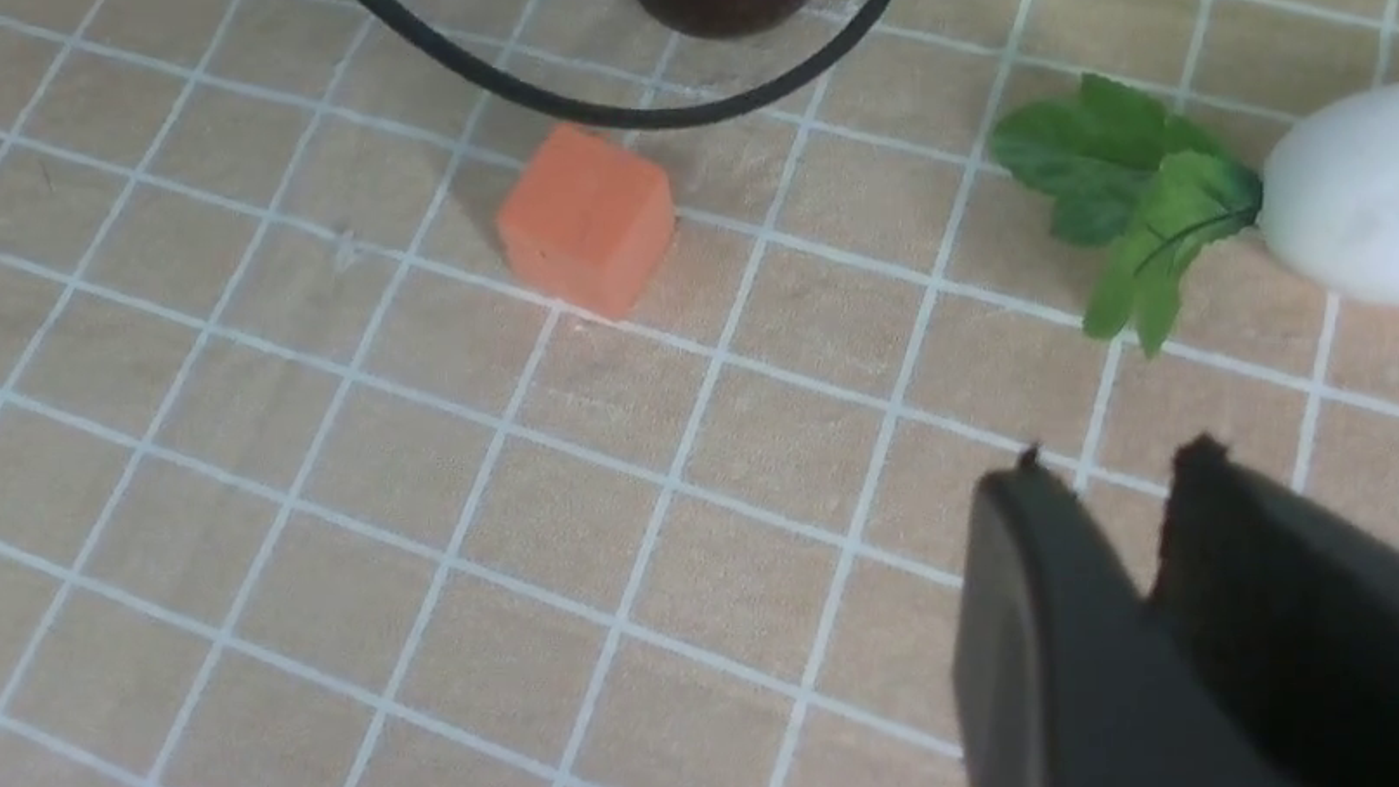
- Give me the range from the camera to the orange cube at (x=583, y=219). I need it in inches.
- 16.7 in
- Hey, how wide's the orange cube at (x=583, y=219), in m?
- 0.048 m
